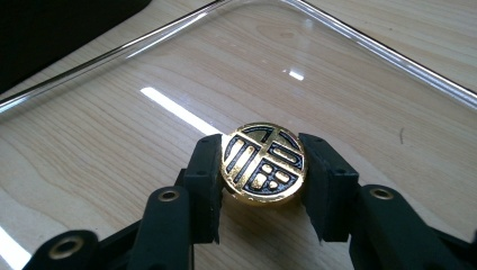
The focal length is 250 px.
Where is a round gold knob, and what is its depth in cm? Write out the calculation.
Pixel: (263, 161)
Endpoints: (222, 164), (306, 164)
Size in pixels = 306 - 222 = 84 px
Actual size ~ 2.8 cm
Distance = focal length * actual size / size in pixels = 250 * 2.8 / 84 = 8.3 cm
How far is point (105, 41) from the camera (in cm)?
17.6
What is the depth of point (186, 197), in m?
0.065
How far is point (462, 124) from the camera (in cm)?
13.1
